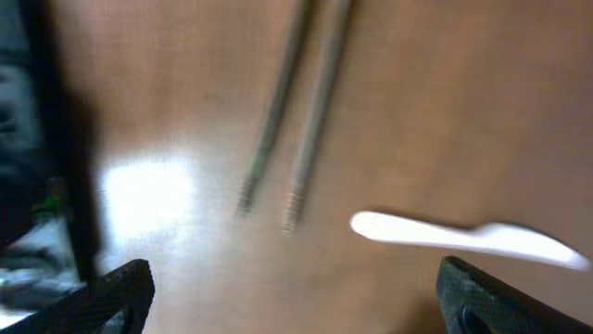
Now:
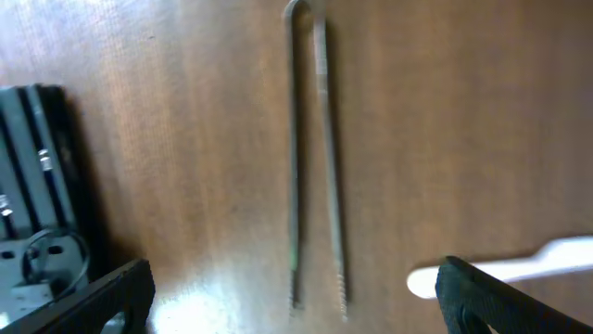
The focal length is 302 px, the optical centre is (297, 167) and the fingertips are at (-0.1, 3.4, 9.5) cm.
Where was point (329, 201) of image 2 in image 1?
[307, 119]
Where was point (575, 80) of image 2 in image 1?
out of view
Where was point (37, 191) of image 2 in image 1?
out of view
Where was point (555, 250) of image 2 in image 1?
[497, 232]
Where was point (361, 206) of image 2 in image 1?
[337, 135]
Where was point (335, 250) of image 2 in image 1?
[296, 171]
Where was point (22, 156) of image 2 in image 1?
out of view
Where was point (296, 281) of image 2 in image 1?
[253, 187]
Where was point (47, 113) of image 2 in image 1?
out of view
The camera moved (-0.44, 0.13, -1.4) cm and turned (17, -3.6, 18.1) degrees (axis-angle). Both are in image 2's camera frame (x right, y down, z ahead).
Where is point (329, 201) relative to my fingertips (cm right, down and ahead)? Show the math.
In image 1: (307, 119)
Lens distortion: small
Without the rotation = (307, 119) rotated by (-17, 3.6, -18.1) degrees = (325, 204)
Shift in x = 325 - 329 = -4 px, too small to triangulate
Depth by eye: about 22.2 cm
Right of the camera = (x - centre x) * depth / focal length = (329 - 297) * 22.2 / 302 = 2.4 cm
Down from the camera = (y - centre y) * depth / focal length = (201 - 167) * 22.2 / 302 = 2.5 cm
Offset = (right, down, depth) - fingertips = (2.4, 2.5, 22.2) - (-0.1, 3.4, 9.5) = (2.5, -0.9, 12.7) cm
Between the fingers? no
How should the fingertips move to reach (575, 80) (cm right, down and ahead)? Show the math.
In image 1: out of view, so can't triangulate
Depth by eye: about 19.9 cm
Right of the camera: about 18.6 cm
Down from the camera: about -5.8 cm
Offset = (right, down, depth) - fingertips = (18.6, -5.8, 19.9) - (-0.1, 3.4, 9.5) = (18.7, -9.2, 10.4) cm
Between the fingers? no
